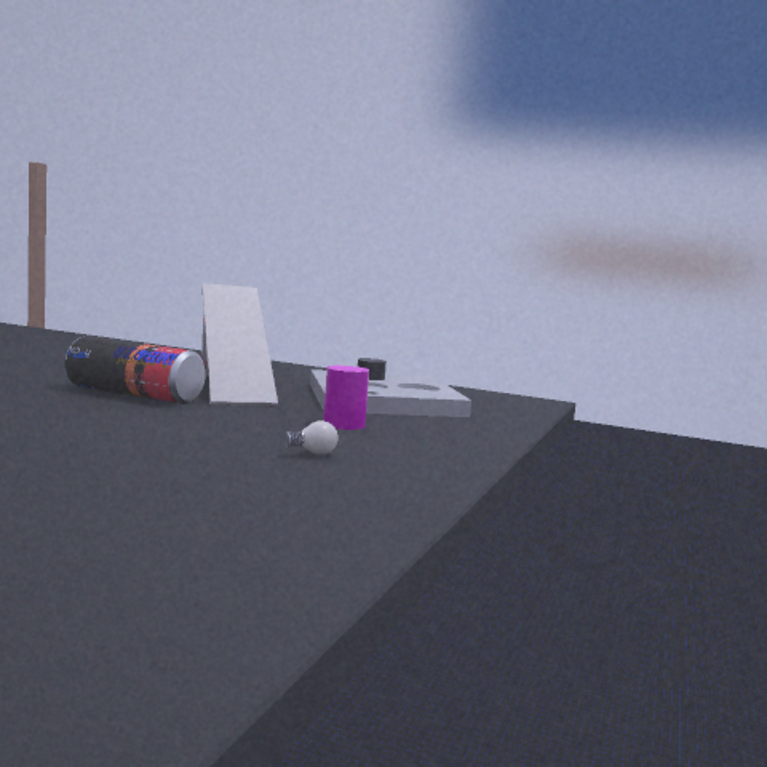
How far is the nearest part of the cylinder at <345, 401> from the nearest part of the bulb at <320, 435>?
around 0.08 m

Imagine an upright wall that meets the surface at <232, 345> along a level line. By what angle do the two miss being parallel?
around 62°

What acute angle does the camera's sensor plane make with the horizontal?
around 81°

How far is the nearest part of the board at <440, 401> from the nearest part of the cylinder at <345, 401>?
around 0.04 m

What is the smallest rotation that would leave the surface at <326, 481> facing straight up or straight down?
around 0°

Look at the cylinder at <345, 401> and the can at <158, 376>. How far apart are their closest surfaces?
around 0.14 m

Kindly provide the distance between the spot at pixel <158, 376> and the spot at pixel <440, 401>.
around 0.28 m

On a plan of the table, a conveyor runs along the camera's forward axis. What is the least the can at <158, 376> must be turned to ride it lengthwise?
around 68°

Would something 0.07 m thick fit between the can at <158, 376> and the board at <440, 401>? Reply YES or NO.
YES

